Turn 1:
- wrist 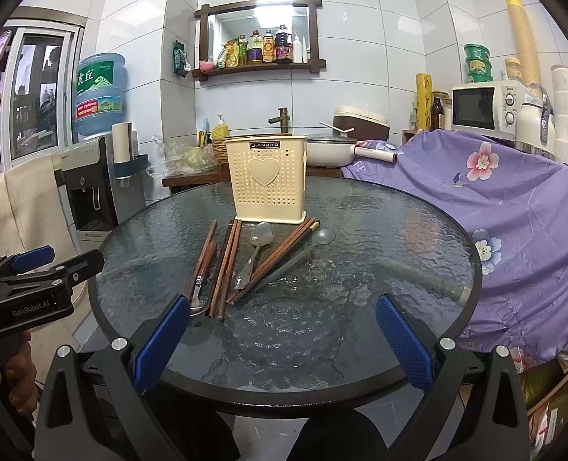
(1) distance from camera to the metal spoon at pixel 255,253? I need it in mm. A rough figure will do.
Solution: The depth is 320 mm.
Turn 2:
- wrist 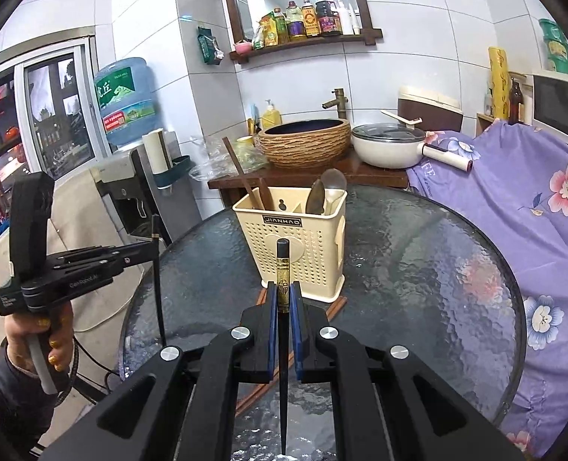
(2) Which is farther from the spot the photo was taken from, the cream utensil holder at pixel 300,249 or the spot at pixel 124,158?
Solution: The spot at pixel 124,158 is farther.
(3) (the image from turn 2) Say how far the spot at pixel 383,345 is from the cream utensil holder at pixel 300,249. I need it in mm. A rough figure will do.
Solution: Roughly 173 mm in a straight line.
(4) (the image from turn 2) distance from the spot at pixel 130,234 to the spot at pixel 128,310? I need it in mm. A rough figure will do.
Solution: Just about 803 mm.
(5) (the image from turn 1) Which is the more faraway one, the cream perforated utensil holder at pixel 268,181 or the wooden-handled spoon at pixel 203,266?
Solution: That would be the cream perforated utensil holder.
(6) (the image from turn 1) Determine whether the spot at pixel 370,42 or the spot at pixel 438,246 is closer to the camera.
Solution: I'd say the spot at pixel 438,246.
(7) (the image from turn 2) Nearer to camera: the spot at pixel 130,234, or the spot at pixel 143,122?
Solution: The spot at pixel 143,122.
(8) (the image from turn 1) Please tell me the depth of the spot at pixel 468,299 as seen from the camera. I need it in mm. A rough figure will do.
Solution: Estimated at 201 mm.
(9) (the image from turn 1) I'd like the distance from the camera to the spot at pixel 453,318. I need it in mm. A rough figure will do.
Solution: I'd estimate 184 mm.
